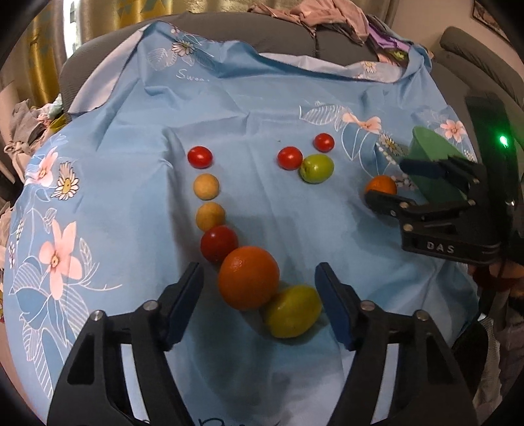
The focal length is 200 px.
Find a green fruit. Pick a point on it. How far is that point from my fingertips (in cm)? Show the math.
Where the fingertips would meet: pixel (262, 266), depth: about 13.1 cm
Green fruit: pixel (317, 167), depth: about 21.0 cm
Ahead = object depth - fingertip depth = 21.0 - 13.1 = 7.9 cm
Right of the fingertips: about 6.0 cm
Down from the fingertips: about -8.5 cm
Distance = sqrt(ahead^2 + right^2 + down^2) = sqrt(7.9^2 + 6.0^2 + (-8.5)^2) = 13.1 cm
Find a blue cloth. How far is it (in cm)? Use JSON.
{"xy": [104, 229], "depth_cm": 15.6}
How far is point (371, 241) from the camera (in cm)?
18.8
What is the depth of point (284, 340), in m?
0.12
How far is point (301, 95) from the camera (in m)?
0.37
